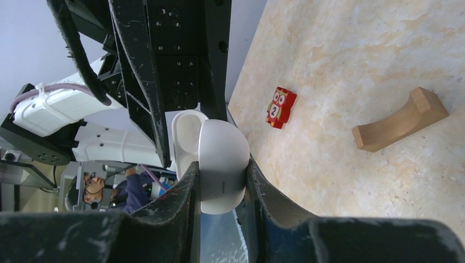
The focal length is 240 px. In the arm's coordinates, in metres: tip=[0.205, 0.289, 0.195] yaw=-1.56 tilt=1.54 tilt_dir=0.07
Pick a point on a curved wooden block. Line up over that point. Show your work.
Curved wooden block: pixel (423, 110)
Going straight down, the gripper lands at: (411, 206)
Error right in the picture: about 0.057 m
Error up in the picture: about 0.058 m
Picture right, in the arm's axes = (cos(yaw), sin(yaw)) = (cos(-1.56), sin(-1.56)) = (0.011, -1.000)
Picture up, in the arm's axes = (-sin(yaw), cos(yaw)) = (1.000, 0.011)
Move = error right * picture right + error up * picture up = 0.057 * (0.011, -1.000) + 0.058 * (1.000, 0.011) = (0.059, -0.056) m
Goal = tip + move = (0.205, 0.289) + (0.059, -0.056) = (0.264, 0.233) m
Length of the move = sqrt(0.059^2 + (-0.056)^2) = 0.081 m
Lined up before moving (within 0.02 m)? 0.081 >= 0.02, so no
